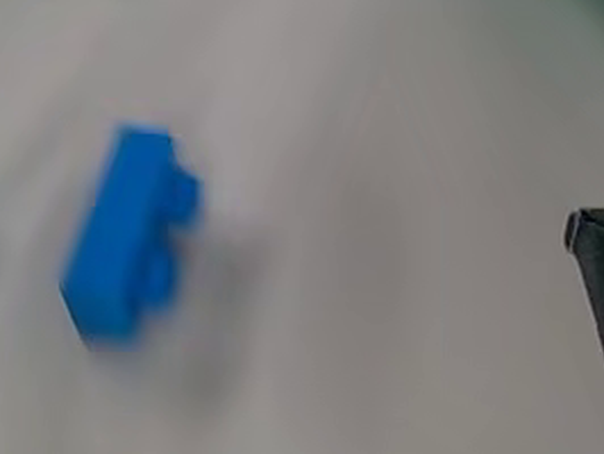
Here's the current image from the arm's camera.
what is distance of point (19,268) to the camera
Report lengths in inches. Looks like 5.9 inches.
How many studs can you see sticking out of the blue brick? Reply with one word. Two
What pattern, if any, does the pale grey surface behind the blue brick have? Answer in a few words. Plain, no printed pattern
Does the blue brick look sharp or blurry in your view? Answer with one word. Blurry
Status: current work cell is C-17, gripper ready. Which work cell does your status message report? The status message reports work cell C-17.
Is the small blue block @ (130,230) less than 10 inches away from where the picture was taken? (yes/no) yes
